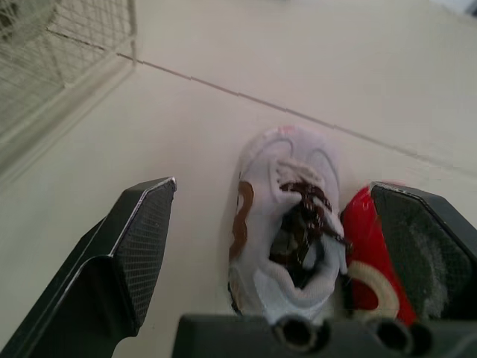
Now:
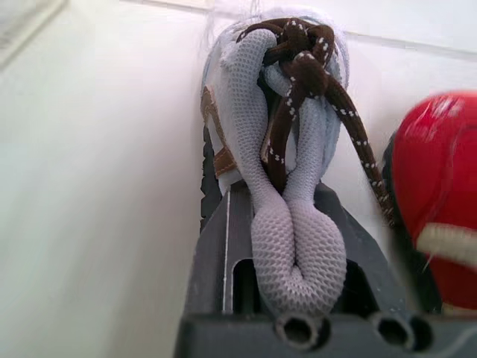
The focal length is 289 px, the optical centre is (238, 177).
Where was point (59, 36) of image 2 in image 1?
[124, 94]
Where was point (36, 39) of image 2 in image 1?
[108, 95]
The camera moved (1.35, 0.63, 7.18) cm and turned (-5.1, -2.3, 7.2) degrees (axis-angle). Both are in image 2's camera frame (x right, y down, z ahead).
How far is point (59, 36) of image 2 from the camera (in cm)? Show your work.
Match in image 1: (124, 94)
Lens distortion: small
Without the rotation = (124, 94) rotated by (5.1, 2.3, -7.2) degrees = (123, 82)
Parallax in x = 123 - 59 = 64 px
Pixels from centre = 123 - 238 = -115 px
Depth = (focal length × move right - pixels from centre × move ahead) / parallax = (289 × 1.35 - (-115) × 7.18) / 64 = (390.15 - (-825.7)) / 64 = 1215.85 / 64 = 19.0 cm
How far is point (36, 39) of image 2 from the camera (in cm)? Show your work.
Match in image 1: (108, 95)
Lens distortion: small
Without the rotation = (108, 95) rotated by (5.1, 2.3, -7.2) degrees = (108, 85)
Parallax in x = 108 - 36 = 72 px
Pixels from centre = 108 - 238 = -130 px
Depth = (focal length × move right - pixels from centre × move ahead) / parallax = (289 × 1.35 - (-130) × 7.18) / 72 = (390.15 - (-933.4)) / 72 = 1323.55 / 72 = 18.4 cm
